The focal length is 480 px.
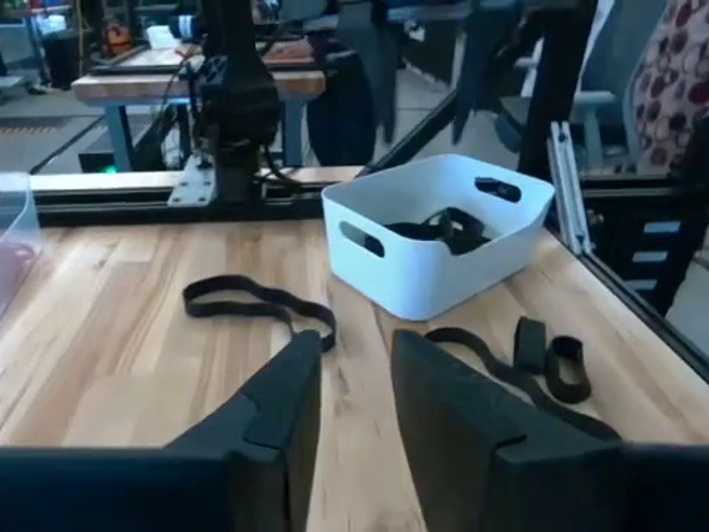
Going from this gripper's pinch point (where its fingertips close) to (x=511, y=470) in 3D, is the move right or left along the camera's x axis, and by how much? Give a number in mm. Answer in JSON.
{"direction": "right", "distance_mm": 16}

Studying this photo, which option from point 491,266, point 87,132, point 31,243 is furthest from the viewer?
point 87,132

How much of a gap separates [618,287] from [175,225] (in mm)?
474

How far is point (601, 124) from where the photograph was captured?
6.532ft

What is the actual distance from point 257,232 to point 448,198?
0.22m

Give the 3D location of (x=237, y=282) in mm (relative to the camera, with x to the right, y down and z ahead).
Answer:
(-109, 16, 436)

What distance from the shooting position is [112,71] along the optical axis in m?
1.46

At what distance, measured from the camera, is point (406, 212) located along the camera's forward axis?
52.6 cm

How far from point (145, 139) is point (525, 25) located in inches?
64.16

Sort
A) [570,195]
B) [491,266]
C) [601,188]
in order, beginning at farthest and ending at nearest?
[601,188]
[570,195]
[491,266]

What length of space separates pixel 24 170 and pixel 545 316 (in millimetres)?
3575

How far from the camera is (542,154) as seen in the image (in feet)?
1.87

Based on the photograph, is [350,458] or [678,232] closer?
[350,458]

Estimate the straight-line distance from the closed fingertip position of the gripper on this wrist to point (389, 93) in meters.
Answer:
0.24

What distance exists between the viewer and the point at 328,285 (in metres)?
0.46

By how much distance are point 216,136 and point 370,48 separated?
0.884 feet

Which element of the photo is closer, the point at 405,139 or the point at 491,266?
the point at 491,266

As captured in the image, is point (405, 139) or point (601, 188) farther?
point (601, 188)

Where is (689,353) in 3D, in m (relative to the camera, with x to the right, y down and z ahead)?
(0.258, 0.068, 0.387)

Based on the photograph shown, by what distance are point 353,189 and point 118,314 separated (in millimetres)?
245

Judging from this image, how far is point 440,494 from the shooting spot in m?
0.08

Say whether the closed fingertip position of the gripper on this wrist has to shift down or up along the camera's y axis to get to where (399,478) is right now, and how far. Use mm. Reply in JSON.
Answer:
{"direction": "down", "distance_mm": 104}

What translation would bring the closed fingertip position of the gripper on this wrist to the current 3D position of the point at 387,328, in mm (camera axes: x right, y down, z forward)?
(25, 33, 292)

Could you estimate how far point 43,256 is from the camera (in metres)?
0.48

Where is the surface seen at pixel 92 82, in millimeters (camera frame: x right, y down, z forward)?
(-788, -552, 1374)

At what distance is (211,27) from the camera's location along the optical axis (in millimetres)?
483

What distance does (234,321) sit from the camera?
402 millimetres
